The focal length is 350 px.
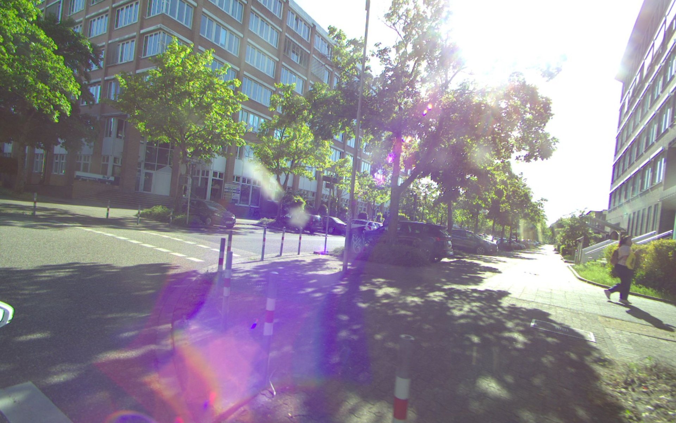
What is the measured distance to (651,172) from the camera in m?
26.6

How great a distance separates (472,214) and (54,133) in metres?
31.2

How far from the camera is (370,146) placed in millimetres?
11913

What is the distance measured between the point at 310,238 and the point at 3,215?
47.3ft

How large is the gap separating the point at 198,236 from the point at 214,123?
243 inches

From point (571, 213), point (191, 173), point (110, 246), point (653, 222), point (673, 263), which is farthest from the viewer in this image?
point (571, 213)

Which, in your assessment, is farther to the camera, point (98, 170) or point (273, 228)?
point (98, 170)

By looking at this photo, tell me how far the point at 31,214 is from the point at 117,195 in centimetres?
1547

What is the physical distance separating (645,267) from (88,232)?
17.5 m

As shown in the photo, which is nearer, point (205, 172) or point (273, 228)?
point (273, 228)

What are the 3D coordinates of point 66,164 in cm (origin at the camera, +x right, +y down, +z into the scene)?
(-2951, -584, 3749)

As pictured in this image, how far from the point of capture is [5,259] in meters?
6.08

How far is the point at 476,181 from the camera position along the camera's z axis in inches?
715

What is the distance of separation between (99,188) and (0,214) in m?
16.9

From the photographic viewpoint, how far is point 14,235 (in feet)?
28.2

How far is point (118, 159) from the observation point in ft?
109

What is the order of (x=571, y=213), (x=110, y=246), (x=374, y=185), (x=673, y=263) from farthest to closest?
(x=374, y=185) > (x=571, y=213) > (x=673, y=263) > (x=110, y=246)

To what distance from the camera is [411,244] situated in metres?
14.1

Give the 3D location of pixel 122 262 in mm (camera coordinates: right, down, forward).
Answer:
(-4516, 818, 7220)

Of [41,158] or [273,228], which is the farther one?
[41,158]

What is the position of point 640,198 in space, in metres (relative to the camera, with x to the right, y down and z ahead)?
(25.18, -1.80, 29.01)

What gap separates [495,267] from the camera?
14417mm

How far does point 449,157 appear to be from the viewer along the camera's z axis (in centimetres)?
1551
